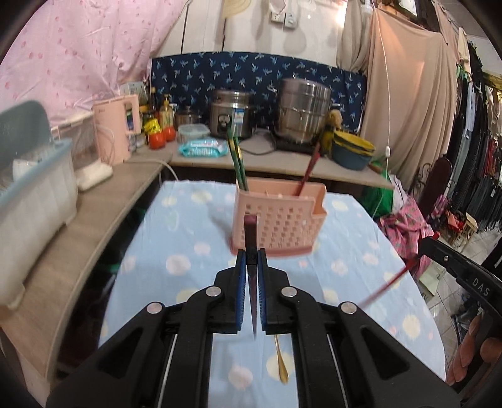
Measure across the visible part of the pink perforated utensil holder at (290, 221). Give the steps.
Actual size ≈ 15.6 cm
Edges: (276, 255), (282, 180)
Size in pixels = √((282 − 276)² + (255 − 180)²) = 75 px
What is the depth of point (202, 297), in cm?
7.3
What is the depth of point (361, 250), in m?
0.434
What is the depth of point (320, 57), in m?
1.008
